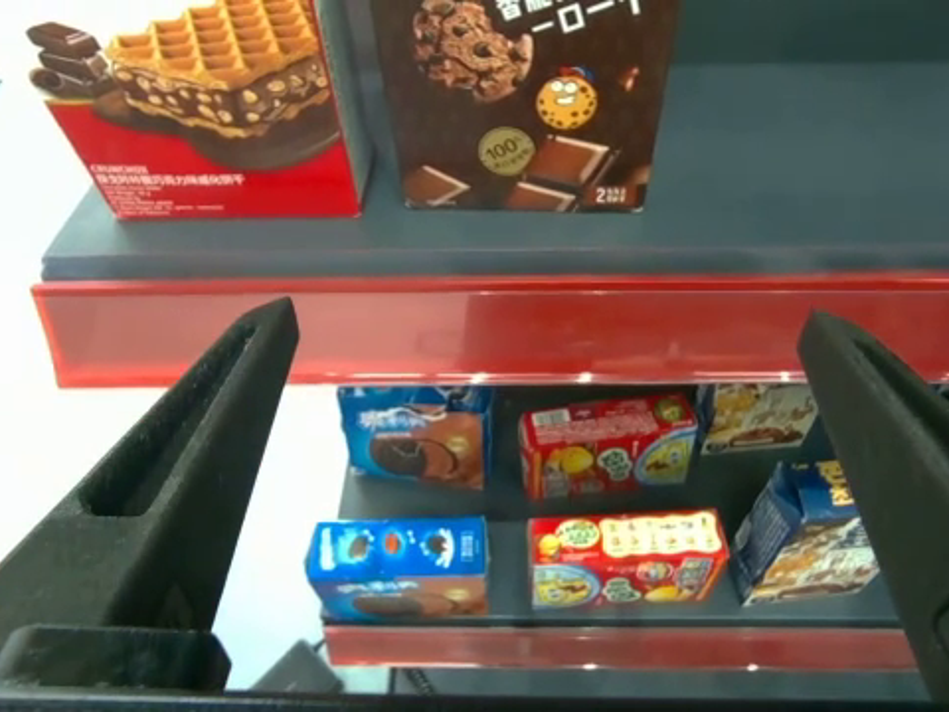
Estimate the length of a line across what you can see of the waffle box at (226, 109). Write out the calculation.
Physical size ≈ 9.4 cm
Endpoints: (53, 111), (339, 108)
Size in pixels = √((339 − 53)² + (111 − 108)²) = 286 px
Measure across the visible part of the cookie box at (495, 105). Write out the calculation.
Physical size ≈ 8.7 cm
Endpoints: (388, 105), (661, 105)
Size in pixels = 661 − 388 = 273 px
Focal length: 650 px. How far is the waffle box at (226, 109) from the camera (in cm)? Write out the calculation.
Distance = focal length × physical size ÷ size in pixels = 650 × 9.4 ÷ 286 = 21.4 cm
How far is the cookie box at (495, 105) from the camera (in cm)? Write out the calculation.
Distance = focal length × physical size ÷ size in pixels = 650 × 8.7 ÷ 273 = 20.7 cm
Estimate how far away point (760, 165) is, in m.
0.25
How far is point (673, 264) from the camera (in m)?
0.22
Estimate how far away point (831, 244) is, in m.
0.22
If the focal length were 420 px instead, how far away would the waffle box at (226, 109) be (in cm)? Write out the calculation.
Distance = focal length × physical size ÷ size in pixels = 420 × 9.4 ÷ 286 = 13.8 cm
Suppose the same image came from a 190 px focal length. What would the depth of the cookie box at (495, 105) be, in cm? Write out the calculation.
Distance = focal length × physical size ÷ size in pixels = 190 × 8.7 ÷ 273 = 6.1 cm
